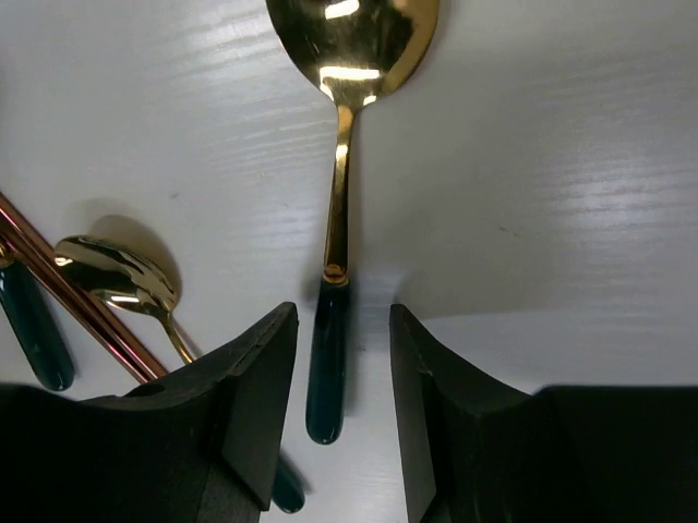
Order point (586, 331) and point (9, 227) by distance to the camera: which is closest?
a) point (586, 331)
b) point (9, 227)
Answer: a
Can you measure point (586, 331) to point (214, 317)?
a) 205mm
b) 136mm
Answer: b
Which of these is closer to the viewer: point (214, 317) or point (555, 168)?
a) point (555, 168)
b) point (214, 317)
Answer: a
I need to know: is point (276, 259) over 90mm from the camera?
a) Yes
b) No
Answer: a
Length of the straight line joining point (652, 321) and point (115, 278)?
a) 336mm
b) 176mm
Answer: b
